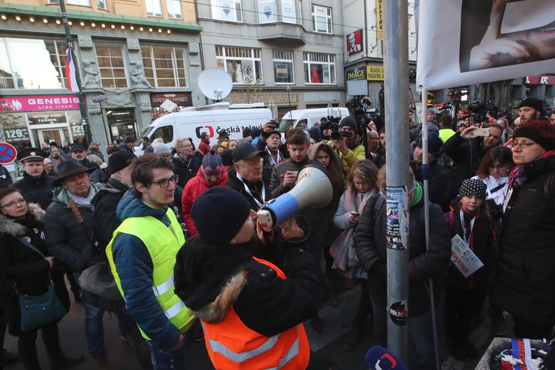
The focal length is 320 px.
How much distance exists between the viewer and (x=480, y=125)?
4.66 m

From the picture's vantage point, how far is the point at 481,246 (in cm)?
263

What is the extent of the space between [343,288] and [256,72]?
20010 millimetres

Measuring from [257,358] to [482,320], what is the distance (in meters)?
3.07

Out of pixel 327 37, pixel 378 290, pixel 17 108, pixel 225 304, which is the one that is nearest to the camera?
pixel 225 304

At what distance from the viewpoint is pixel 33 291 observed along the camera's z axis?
3.01 metres

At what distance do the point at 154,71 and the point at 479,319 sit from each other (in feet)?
63.8

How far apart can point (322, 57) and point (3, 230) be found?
24761mm

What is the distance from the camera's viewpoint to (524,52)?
175 cm

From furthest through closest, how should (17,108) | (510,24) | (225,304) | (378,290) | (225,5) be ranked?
(225,5) > (17,108) > (378,290) > (510,24) > (225,304)

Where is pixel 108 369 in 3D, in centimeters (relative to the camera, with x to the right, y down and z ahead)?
(-163, 180, 324)

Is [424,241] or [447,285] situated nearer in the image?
[424,241]

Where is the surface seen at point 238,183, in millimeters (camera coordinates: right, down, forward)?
(-402, -10, 3435)

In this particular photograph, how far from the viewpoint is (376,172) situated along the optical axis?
3.00 meters

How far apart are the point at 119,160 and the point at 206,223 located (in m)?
2.33

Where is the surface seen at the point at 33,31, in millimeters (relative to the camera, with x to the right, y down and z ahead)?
(-11183, -7075, 15795)

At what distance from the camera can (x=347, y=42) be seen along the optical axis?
976 inches

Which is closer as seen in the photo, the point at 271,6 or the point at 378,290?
the point at 378,290

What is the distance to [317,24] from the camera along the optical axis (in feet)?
79.1

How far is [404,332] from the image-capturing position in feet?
5.81

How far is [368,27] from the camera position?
2416 cm

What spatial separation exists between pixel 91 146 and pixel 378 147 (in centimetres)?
851
